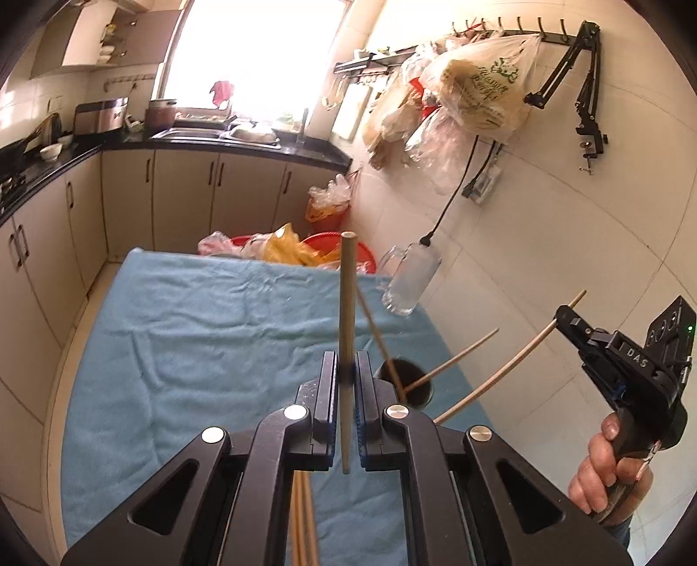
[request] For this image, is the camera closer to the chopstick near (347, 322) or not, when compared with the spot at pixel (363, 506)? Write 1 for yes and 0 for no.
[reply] 1
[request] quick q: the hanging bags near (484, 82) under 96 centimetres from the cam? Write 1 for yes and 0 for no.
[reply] 1
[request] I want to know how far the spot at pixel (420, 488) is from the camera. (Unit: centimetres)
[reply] 4.6 centimetres
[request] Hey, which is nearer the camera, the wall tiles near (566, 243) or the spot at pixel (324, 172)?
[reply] the wall tiles near (566, 243)
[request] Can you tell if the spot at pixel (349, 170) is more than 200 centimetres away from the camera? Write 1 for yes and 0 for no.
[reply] 0
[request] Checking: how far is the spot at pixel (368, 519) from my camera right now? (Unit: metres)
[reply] 0.244 metres
